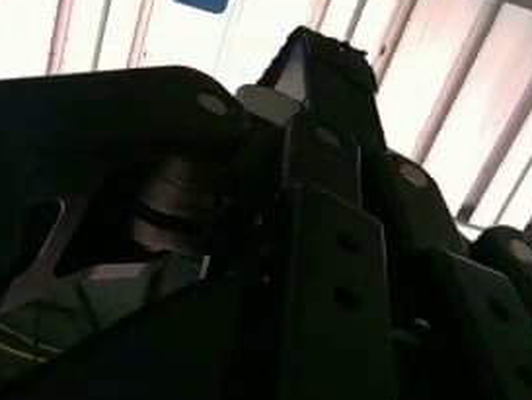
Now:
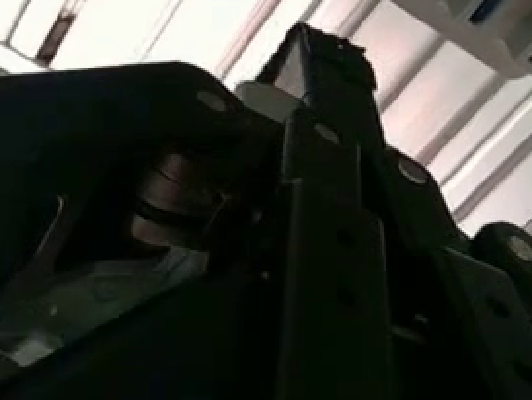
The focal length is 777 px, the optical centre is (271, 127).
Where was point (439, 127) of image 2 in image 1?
[521, 90]
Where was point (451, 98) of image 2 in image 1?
[525, 58]
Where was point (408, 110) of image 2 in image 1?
[484, 81]
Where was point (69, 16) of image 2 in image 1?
hidden
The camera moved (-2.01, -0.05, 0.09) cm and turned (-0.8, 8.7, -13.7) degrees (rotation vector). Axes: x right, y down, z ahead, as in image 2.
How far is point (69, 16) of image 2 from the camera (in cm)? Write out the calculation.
Same point in image 1: hidden, so can't triangulate
Depth by eye ≈ 39.6 cm
